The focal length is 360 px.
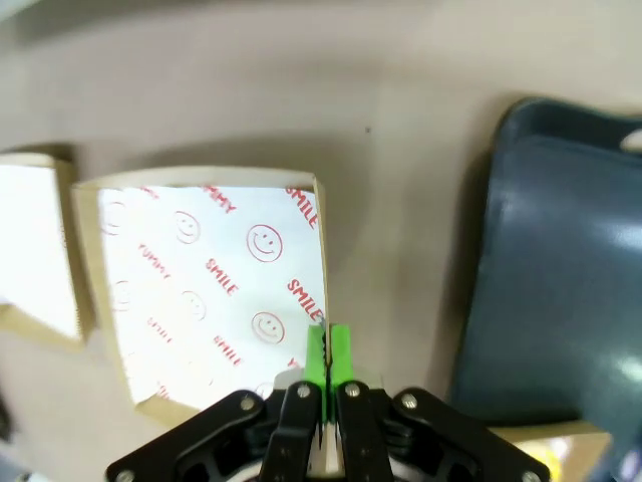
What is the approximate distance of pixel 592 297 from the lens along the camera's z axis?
0.202 m

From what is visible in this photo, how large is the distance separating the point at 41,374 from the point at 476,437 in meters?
0.386

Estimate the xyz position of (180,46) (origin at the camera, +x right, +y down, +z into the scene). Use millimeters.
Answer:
(-83, -118, 179)

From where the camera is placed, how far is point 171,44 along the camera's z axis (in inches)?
7.03

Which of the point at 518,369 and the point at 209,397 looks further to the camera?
the point at 518,369

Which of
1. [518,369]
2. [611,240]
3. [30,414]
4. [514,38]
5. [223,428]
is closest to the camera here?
[223,428]

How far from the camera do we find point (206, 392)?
179 mm

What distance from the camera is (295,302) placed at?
0.149 metres

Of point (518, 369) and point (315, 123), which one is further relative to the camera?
point (518, 369)

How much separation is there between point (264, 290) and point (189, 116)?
116 millimetres

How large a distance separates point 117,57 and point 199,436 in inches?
8.65

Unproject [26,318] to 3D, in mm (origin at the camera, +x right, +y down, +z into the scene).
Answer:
(-263, 62, 243)

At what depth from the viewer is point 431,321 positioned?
0.723ft

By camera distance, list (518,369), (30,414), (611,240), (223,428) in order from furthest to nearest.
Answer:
(30,414) > (518,369) > (611,240) > (223,428)

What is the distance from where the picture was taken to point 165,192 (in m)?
0.151

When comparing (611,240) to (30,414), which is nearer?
(611,240)

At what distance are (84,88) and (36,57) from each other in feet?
0.218

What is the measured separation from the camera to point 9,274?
0.236m

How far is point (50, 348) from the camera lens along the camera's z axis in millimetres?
261

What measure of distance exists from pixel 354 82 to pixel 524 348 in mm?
201

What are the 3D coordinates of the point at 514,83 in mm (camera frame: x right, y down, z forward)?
(109, -93, 171)

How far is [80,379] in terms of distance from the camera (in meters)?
0.267

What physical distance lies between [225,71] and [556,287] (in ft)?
0.792
